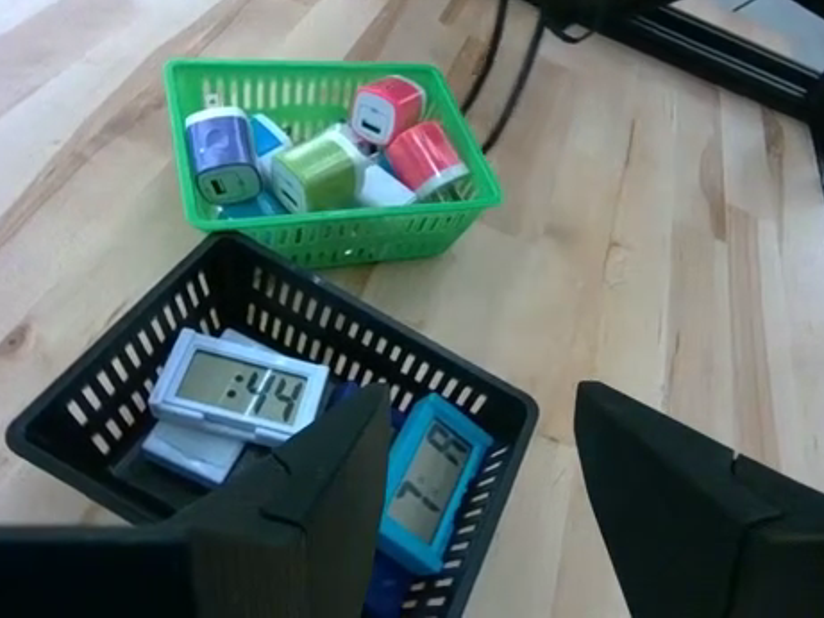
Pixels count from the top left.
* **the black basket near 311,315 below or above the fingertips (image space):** above
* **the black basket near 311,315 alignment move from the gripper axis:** 7 centimeters left; 4 centimeters down
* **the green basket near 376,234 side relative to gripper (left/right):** left
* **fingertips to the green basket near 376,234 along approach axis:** 19 centimeters
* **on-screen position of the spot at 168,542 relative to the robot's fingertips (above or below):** below
